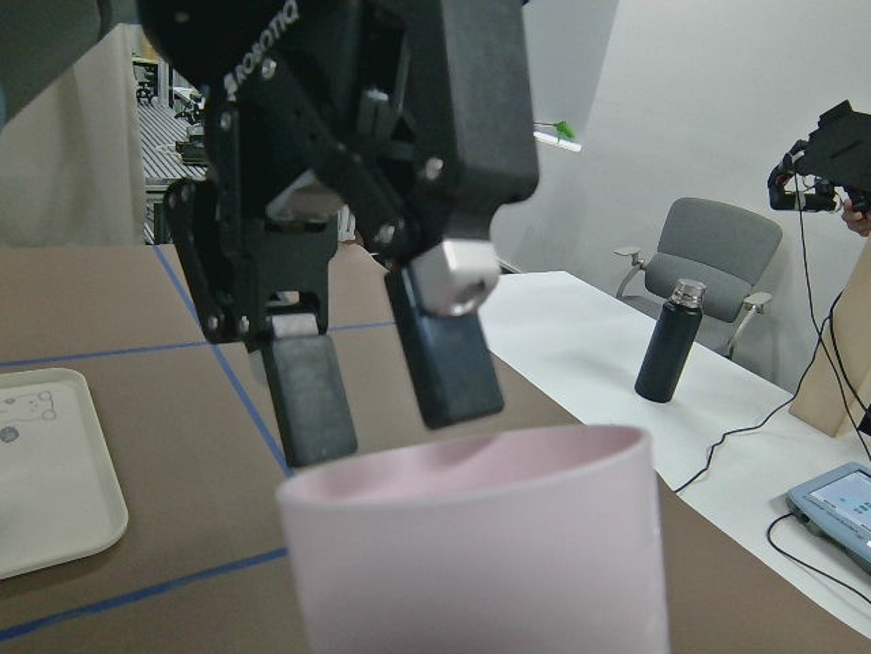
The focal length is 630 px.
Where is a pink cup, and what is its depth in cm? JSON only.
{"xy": [512, 541], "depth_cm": 10.7}
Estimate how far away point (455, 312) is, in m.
0.18
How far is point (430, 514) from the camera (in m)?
0.11
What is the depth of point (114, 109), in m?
1.53
